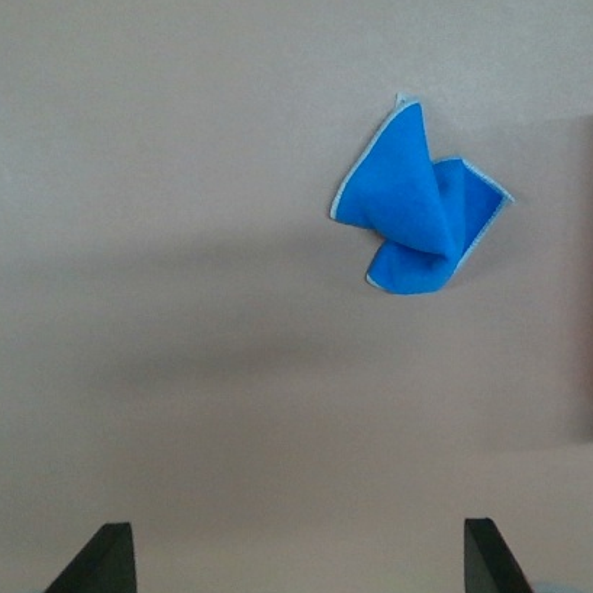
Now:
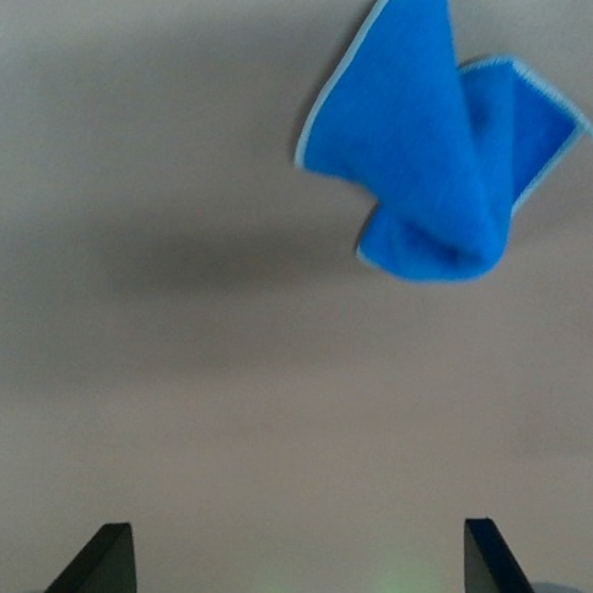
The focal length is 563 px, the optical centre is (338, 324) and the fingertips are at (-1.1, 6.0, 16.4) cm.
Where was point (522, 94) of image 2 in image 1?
[469, 178]
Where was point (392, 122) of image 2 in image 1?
[393, 183]
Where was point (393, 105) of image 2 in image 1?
[393, 174]
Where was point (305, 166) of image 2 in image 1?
[337, 217]
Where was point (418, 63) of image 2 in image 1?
[407, 152]
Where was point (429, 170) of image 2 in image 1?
[413, 206]
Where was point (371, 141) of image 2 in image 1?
[380, 195]
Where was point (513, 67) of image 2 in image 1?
[463, 162]
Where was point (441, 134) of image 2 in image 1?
[421, 187]
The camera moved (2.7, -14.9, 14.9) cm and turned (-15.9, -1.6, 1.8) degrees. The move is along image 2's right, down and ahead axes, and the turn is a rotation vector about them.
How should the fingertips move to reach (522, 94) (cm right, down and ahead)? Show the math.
In image 1: (469, 178)
Lens distortion: small
Corrected for the turn = (469, 178) rotated by (15.9, 1.6, -1.8) degrees = (495, -14)
Disparity in y = -14 - 94 = -108 px
Pixels from centre = -14 - 324 = -338 px
Depth = (focal length · move down - pixels from centre · move ahead) / disparity = (563 · (-14.9) - (-338) · 14.9) / (-108) = (-8388.7 - (-5036.2)) / (-108) = -3352.5 / (-108) = 31.0 cm
Right of the camera = (x - centre x) · depth / focal length = (522 - 338) · 31.0 / 563 = 10.1 cm
Down from the camera = (y - centre y) · depth / focal length = (94 - 324) · 31.0 / 563 = -12.7 cm
Offset = (right, down, depth) - fingertips = (10.1, -12.7, 31.0) - (-1.1, 6.0, 16.4) = (11.2, -18.7, 14.6) cm
Between the fingers? no
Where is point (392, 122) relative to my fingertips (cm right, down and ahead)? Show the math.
In image 1: (393, 183)
Lens distortion: small
Corrected for the turn = (393, 183) rotated by (15.9, 1.6, -1.8) degrees = (409, -4)
Disparity in y = -4 - 122 = -126 px
Pixels from centre = -4 - 324 = -328 px
Depth = (focal length · move down - pixels from centre · move ahead) / disparity = (563 · (-14.9) - (-328) · 14.9) / (-126) = (-8388.7 - (-4887.2)) / (-126) = -3501.5 / (-126) = 27.8 cm
Right of the camera = (x - centre x) · depth / focal length = (392 - 338) · 27.8 / 563 = 2.7 cm
Down from the camera = (y - centre y) · depth / focal length = (122 - 324) · 27.8 / 563 = -10.0 cm
Offset = (right, down, depth) - fingertips = (2.7, -10.0, 27.8) - (-1.1, 6.0, 16.4) = (3.8, -16.0, 11.4) cm
Between the fingers? no
